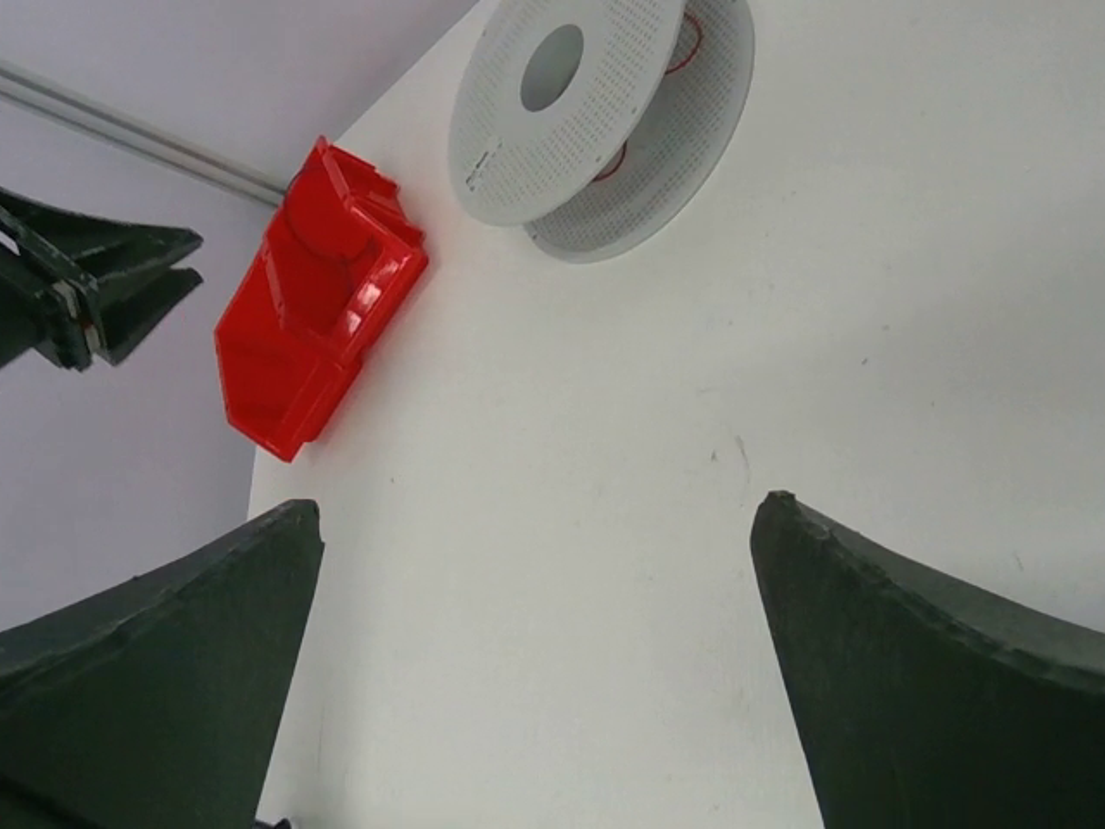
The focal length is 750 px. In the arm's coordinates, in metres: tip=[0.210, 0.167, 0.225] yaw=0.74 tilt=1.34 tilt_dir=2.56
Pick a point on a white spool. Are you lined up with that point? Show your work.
White spool: at (603, 90)
Going straight down, the gripper lands at: (945, 593)
Offset right in the picture: about -0.101 m
Offset up in the picture: about 0.271 m
Picture right, in the arm's axes = (cos(yaw), sin(yaw)) = (cos(0.74), sin(0.74)) = (0.738, 0.674)
Picture up, in the arm's axes = (-sin(yaw), cos(yaw)) = (-0.674, 0.738)
Move = offset right * picture right + offset up * picture up = -0.101 * (0.738, 0.674) + 0.271 * (-0.674, 0.738) = (-0.257, 0.132) m
New position = tip + move = (0.210, 0.167) + (-0.257, 0.132) = (-0.047, 0.299) m
Length of the move = sqrt((-0.257)^2 + 0.132^2) = 0.289 m
Lined up (within 0.02 m)? 0.289 >= 0.02, so no
